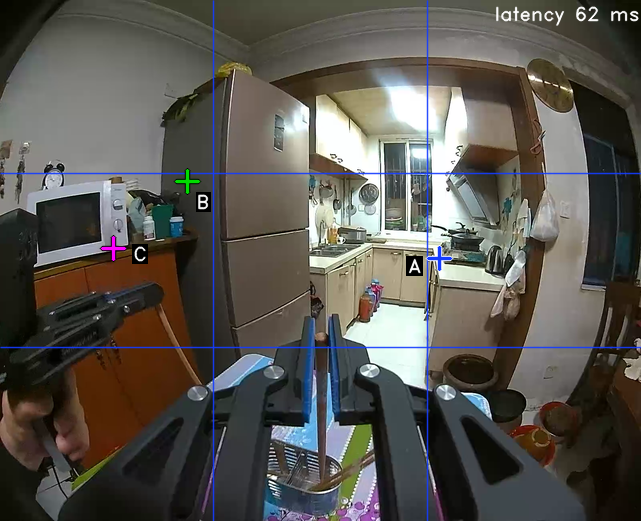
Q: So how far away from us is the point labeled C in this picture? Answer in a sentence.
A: The point labeled C appears at a camera distance of 651mm.
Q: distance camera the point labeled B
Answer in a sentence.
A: Along the camera's viewing axis, the point labeled B is 934mm out.
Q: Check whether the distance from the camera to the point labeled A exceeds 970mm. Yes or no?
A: yes
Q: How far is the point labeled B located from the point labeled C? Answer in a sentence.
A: A straight line from the point labeled B to the point labeled C would be 450mm long.
